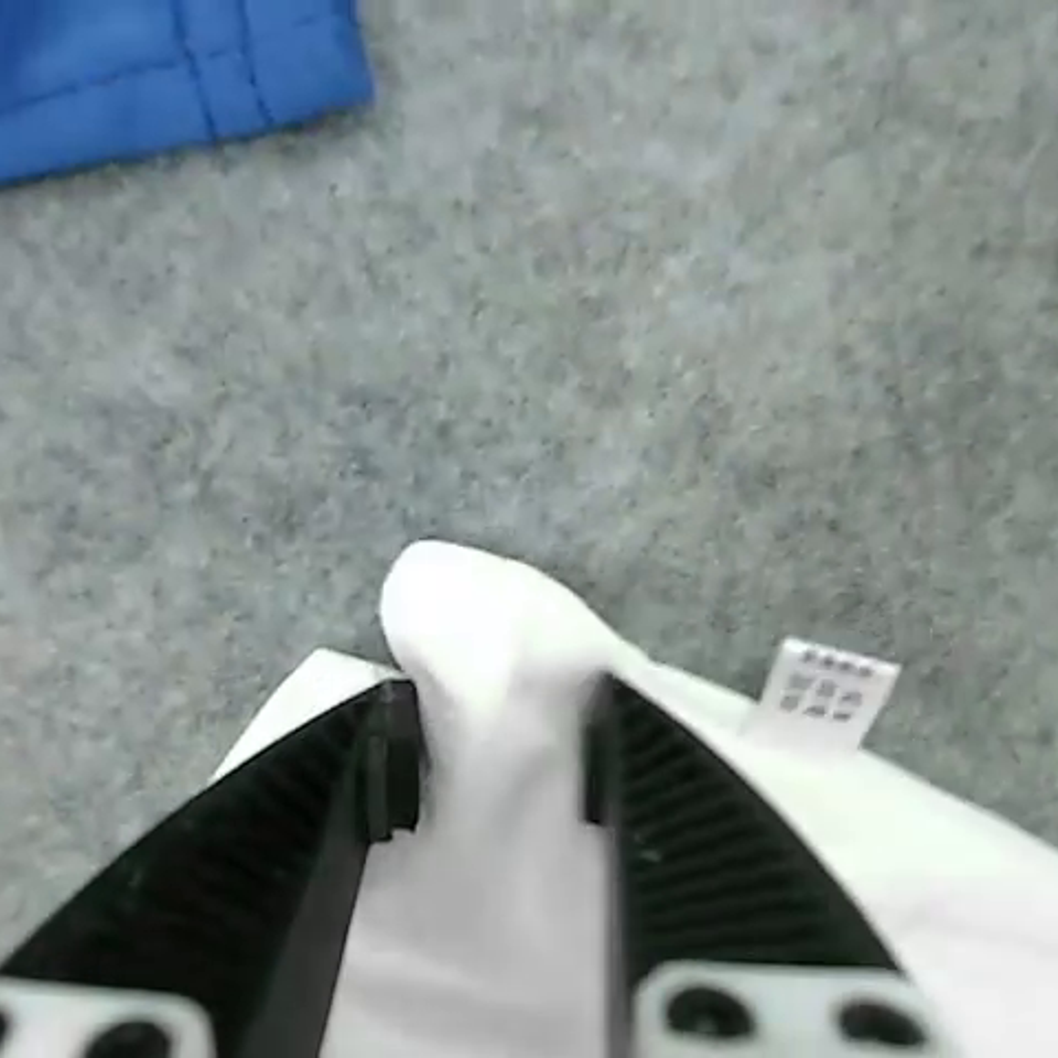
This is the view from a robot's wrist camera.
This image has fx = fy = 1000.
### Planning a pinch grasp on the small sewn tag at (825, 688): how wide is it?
About 1.5 centimetres across.

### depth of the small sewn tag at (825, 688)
Roughly 13.4 centimetres.

